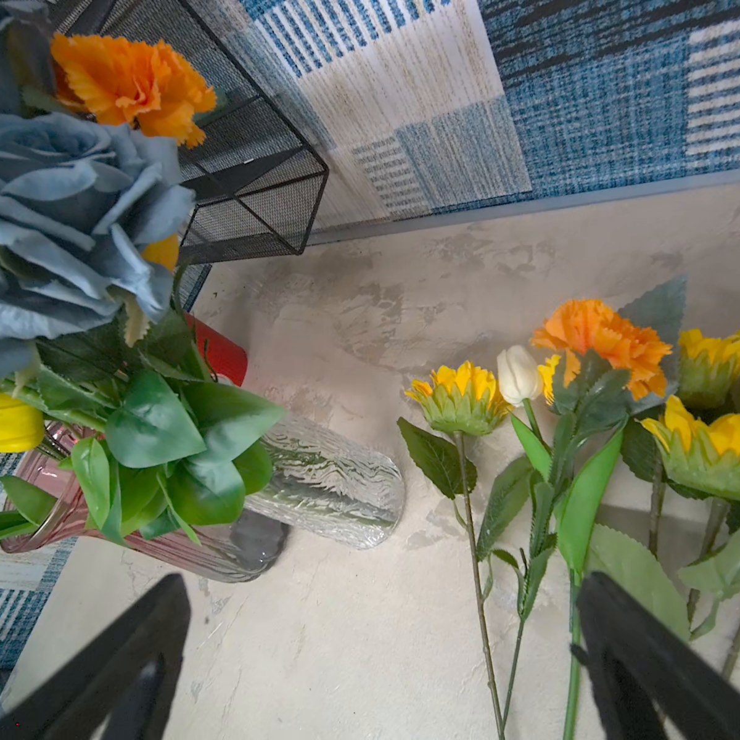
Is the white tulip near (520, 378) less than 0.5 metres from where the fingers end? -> Yes.
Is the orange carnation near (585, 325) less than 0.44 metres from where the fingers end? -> Yes.
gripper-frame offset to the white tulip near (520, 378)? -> Right 0.103 metres, then down 0.064 metres, then forward 0.222 metres.
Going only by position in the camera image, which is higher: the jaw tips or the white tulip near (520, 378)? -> The white tulip near (520, 378).
